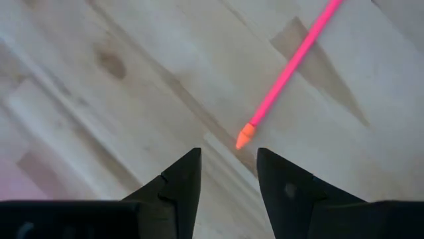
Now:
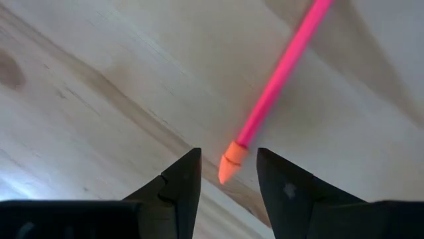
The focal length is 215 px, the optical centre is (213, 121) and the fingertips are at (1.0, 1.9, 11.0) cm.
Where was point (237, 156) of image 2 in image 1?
[250, 131]
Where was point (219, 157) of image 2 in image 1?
[238, 133]
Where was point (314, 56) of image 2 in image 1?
[300, 77]
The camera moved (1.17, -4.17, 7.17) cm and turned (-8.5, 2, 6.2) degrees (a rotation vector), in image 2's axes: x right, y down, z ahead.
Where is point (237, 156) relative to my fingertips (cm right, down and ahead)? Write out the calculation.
In image 1: (250, 131)
Lens distortion: small
Corrected for the turn = (250, 131) rotated by (8.5, -2, -6.2) degrees = (242, 95)
Disparity in y = 95 - 156 = -61 px
Pixels from centre = 95 - 121 = -26 px
Depth = (focal length · move down - pixels from centre · move ahead) / disparity = (215 · (-4.17) - (-26) · 7.17) / (-61) = (-896.55 - (-186.42)) / (-61) = -710.13 / (-61) = 11.6 cm
Right of the camera = (x - centre x) · depth / focal length = (237 - 213) · 11.6 / 215 = 1.3 cm
Down from the camera = (y - centre y) · depth / focal length = (156 - 121) · 11.6 / 215 = 1.9 cm
Offset = (right, down, depth) - fingertips = (1.3, 1.9, 11.6) - (1.0, 1.9, 11.0) = (0.3, 0.0, 0.6) cm
Between the fingers? maybe
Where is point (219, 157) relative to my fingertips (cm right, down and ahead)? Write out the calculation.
In image 1: (238, 133)
Lens distortion: small
Corrected for the turn = (238, 133) rotated by (8.5, -2, -6.2) degrees = (230, 99)
Disparity in y = 99 - 157 = -58 px
Pixels from centre = 99 - 121 = -22 px
Depth = (focal length · move down - pixels from centre · move ahead) / disparity = (215 · (-4.17) - (-22) · 7.17) / (-58) = (-896.55 - (-157.74)) / (-58) = -738.81 / (-58) = 12.7 cm
Right of the camera = (x - centre x) · depth / focal length = (219 - 213) · 12.7 / 215 = 0.4 cm
Down from the camera = (y - centre y) · depth / focal length = (157 - 121) · 12.7 / 215 = 2.1 cm
Offset = (right, down, depth) - fingertips = (0.4, 2.1, 12.7) - (1.0, 1.9, 11.0) = (-0.6, 0.2, 1.7) cm
Between the fingers? no
